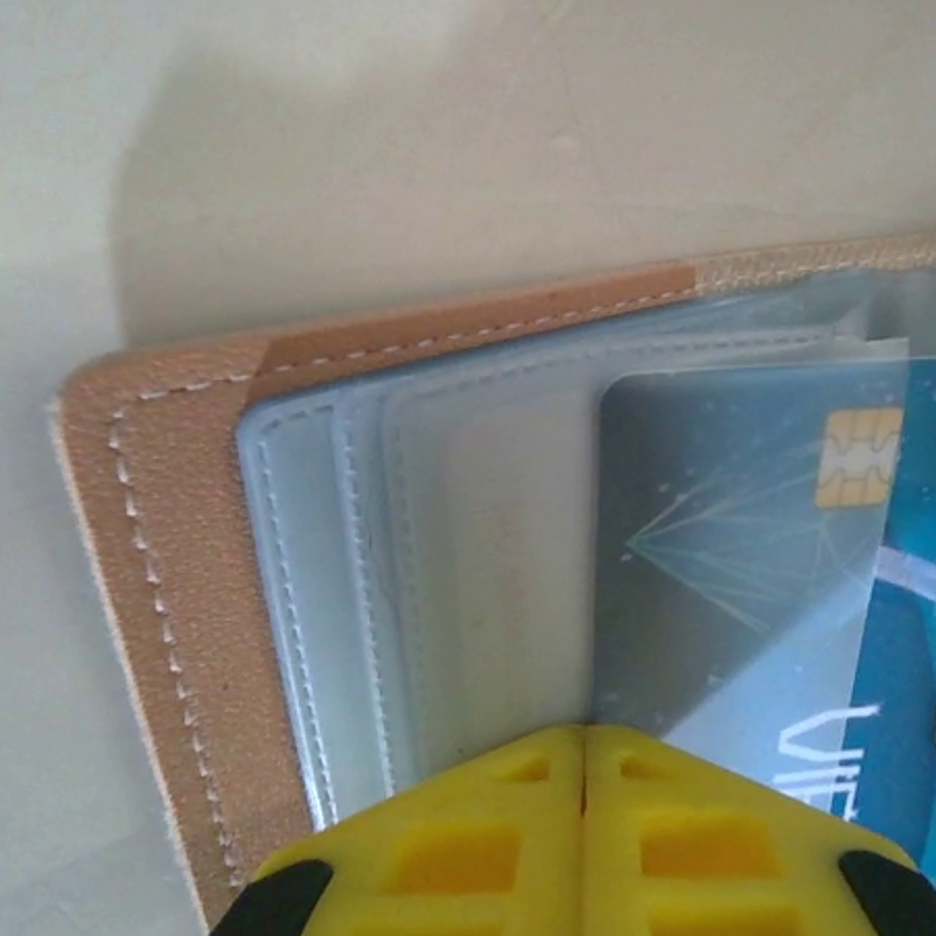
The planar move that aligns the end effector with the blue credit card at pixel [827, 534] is 1.1 inches to the right and 0.9 inches up.
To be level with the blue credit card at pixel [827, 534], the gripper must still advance 0.5 inches.
